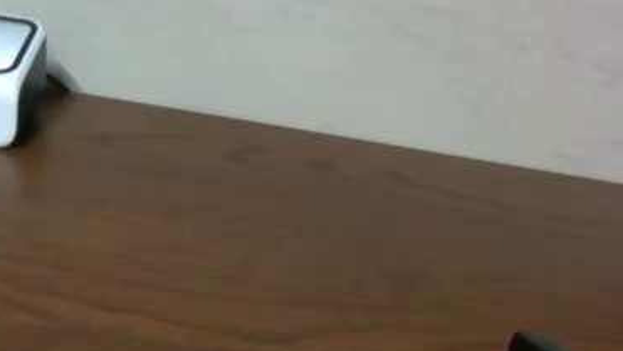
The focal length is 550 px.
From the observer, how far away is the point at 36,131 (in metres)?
0.494

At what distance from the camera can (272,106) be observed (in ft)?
2.046

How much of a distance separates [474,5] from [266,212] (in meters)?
0.314

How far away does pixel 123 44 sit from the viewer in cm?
57.2

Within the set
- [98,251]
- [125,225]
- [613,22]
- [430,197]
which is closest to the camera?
[98,251]

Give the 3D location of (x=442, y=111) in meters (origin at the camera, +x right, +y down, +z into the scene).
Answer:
(0.143, -0.071, 0.647)

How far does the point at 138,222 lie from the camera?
407 mm

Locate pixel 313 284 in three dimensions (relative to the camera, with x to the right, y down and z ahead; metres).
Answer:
(0.000, 0.079, 0.397)

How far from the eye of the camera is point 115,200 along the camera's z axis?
16.78 inches

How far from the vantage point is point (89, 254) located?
0.362 metres

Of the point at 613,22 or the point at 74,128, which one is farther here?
the point at 613,22

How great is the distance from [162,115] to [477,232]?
340 millimetres

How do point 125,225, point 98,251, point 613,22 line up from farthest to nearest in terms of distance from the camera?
point 613,22, point 125,225, point 98,251

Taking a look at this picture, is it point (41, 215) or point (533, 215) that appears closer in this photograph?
point (41, 215)

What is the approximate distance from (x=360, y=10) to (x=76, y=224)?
362 millimetres

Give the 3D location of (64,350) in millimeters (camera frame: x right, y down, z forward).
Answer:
(-139, 99, 287)

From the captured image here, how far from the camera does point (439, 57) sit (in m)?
0.616

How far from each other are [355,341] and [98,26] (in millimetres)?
423

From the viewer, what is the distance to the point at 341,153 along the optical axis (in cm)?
60.6

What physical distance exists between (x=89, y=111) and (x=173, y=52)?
0.112 metres

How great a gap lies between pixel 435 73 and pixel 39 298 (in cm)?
47.0

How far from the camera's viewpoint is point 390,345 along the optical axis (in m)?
0.363
